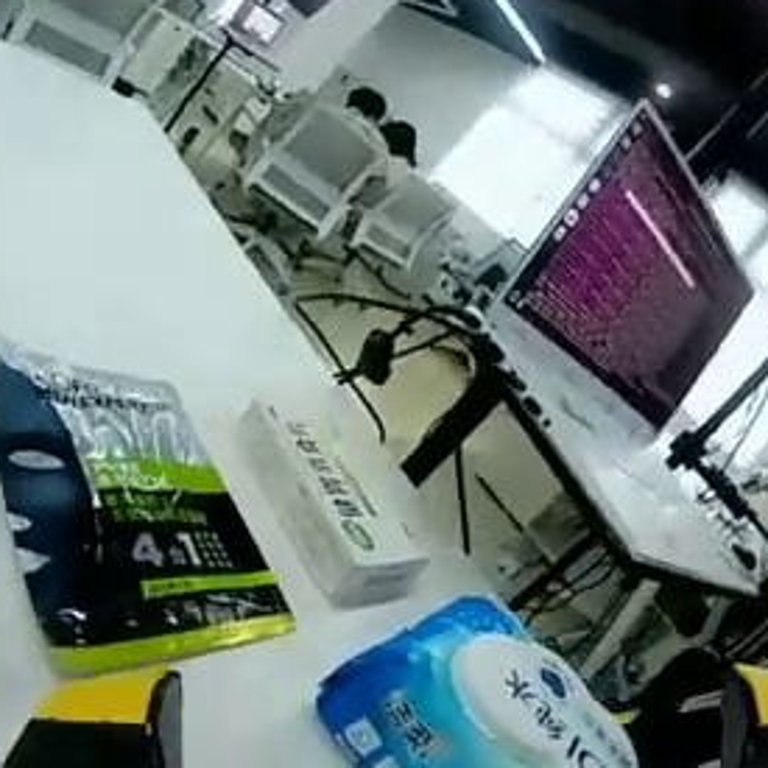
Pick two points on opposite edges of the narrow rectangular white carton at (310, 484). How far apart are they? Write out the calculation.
Actual span ≈ 13.0 cm
Edges: (251, 403), (391, 595)
Span in the image = √((391 − 251)² + (595 − 403)²) = 238 px
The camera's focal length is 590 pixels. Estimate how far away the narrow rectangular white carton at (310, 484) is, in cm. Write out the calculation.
Distance = focal length × actual span / span in the image = 590 × 13.0 / 238 = 32.2 cm
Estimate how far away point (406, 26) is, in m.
5.158
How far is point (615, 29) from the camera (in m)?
3.536
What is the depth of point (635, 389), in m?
0.636
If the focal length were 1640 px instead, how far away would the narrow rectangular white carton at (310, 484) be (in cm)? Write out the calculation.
Distance = focal length × actual span / span in the image = 1640 × 13.0 / 238 = 89.6 cm
